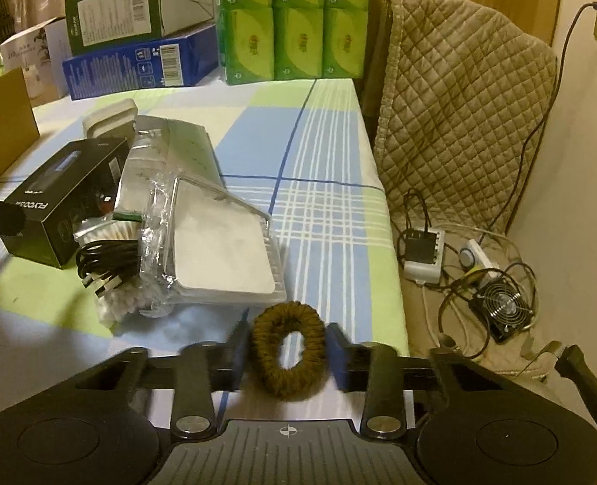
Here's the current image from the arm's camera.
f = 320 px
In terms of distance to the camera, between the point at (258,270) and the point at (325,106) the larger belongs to the point at (325,106).
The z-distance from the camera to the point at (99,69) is 0.449 m.
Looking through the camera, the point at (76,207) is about 0.206 m away.
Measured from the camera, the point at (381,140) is 0.625 m away.
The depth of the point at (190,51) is 0.441 m.
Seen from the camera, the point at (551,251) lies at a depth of 0.560 m.
